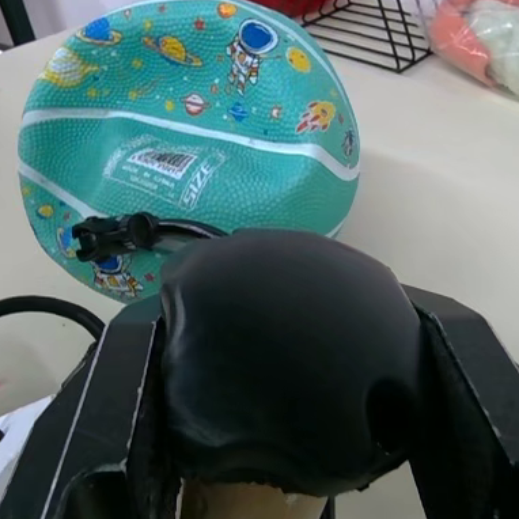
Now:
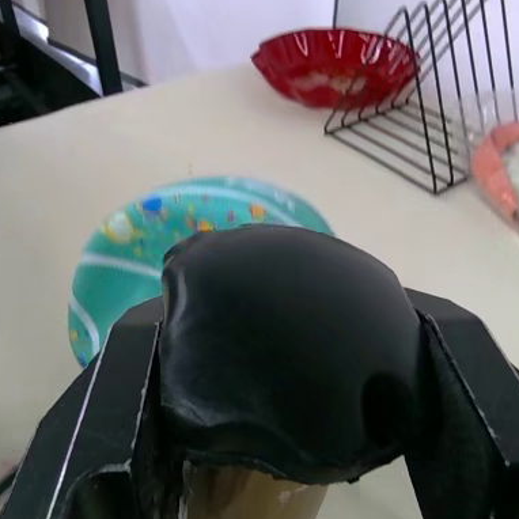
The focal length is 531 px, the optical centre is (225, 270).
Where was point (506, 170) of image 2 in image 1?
[470, 26]
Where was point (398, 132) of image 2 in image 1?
[348, 27]
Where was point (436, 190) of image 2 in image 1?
[400, 69]
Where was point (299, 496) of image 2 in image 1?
on the gripper
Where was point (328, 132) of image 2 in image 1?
hidden
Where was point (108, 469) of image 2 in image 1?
on the gripper
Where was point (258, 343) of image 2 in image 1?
on the gripper
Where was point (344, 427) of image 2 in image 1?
on the gripper
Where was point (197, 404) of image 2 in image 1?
on the gripper
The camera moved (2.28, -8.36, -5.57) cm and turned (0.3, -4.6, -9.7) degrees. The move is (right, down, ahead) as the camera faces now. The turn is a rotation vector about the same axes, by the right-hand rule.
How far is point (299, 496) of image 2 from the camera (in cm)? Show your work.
Match in image 1: it moves with the camera, so can't triangulate
Depth by eye ≈ 9.1 cm
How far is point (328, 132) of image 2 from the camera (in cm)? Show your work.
Match in image 1: hidden, so can't triangulate
Depth by eye ≈ 69.2 cm
